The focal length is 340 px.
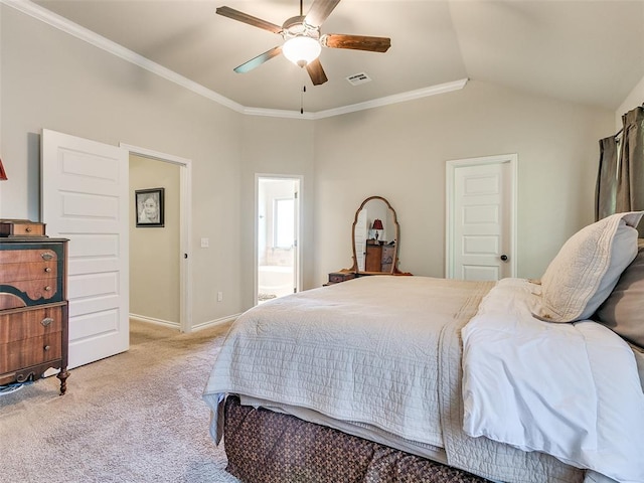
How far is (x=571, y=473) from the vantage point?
0.93m

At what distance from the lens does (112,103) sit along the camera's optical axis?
3.20 metres

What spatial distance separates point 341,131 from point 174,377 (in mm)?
3607

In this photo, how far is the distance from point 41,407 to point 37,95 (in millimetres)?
2347

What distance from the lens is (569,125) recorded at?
3324 mm

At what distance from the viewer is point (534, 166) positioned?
350 cm

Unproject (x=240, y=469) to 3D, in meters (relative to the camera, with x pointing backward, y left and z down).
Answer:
(-1.51, 0.36, 1.02)

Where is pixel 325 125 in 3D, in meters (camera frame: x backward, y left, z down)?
(-4.82, -0.05, -1.66)

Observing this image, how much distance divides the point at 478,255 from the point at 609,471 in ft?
10.5

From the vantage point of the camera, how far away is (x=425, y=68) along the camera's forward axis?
3.55 metres

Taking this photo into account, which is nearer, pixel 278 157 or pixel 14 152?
pixel 14 152

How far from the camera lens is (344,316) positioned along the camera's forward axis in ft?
4.62

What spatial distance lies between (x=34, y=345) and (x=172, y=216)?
2.25 m

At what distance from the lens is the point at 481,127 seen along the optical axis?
3.78 metres

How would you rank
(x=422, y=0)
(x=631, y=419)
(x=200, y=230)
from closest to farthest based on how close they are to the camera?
(x=631, y=419) → (x=422, y=0) → (x=200, y=230)

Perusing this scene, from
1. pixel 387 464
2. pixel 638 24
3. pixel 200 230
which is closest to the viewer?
pixel 387 464

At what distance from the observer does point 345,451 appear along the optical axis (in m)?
1.27

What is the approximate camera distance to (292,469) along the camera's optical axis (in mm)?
1376

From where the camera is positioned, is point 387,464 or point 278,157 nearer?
point 387,464

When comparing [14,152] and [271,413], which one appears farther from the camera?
[14,152]

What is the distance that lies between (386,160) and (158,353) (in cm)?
342

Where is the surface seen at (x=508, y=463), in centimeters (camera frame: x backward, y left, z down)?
(-98, -54, 64)

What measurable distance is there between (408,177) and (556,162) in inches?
60.5
